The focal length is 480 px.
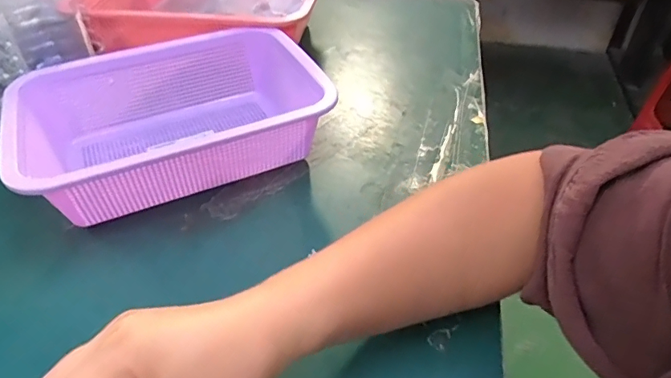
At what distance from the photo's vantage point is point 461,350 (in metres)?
0.31

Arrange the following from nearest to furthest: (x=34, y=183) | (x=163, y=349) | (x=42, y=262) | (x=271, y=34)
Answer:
(x=163, y=349), (x=34, y=183), (x=42, y=262), (x=271, y=34)

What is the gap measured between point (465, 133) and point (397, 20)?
26.7 centimetres

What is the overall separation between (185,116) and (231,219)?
174 millimetres

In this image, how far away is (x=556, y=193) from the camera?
283 millimetres

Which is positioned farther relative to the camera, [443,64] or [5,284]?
[443,64]

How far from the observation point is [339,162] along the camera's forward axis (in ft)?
1.49

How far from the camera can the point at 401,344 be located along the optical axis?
317 mm

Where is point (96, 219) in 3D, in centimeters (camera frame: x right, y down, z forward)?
(-19.5, 2.5, 38.9)

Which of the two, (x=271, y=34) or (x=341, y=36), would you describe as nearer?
(x=271, y=34)

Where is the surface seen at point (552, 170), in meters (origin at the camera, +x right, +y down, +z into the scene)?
(0.133, -0.011, 0.293)

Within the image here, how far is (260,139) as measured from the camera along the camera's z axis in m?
0.40

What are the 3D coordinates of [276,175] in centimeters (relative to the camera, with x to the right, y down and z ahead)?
(-5.4, -1.2, 43.8)

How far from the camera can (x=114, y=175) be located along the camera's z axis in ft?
1.16

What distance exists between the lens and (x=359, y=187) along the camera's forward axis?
1.411 feet

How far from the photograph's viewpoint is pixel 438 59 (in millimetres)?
587

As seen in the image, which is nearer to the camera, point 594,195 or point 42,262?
point 594,195

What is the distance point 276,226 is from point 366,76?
248 mm

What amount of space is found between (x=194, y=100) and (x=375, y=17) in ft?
1.00

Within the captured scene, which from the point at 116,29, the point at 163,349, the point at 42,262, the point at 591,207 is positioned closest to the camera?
the point at 163,349

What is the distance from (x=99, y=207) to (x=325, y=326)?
0.24m

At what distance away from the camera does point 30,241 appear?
1.263ft

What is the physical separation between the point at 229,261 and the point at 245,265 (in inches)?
0.51
